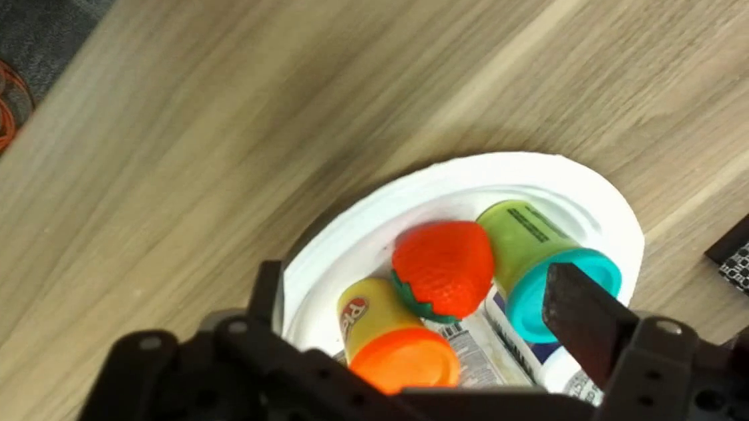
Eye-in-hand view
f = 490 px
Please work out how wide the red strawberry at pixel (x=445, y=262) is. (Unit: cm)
4.6 cm
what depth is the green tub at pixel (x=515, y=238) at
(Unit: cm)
22.2 cm
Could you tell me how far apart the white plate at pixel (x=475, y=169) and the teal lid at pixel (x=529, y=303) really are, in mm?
63 mm
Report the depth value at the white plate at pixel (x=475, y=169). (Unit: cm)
21.3 cm
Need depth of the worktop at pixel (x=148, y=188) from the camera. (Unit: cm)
20.3 cm
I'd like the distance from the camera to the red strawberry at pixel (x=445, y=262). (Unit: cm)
22.2 cm
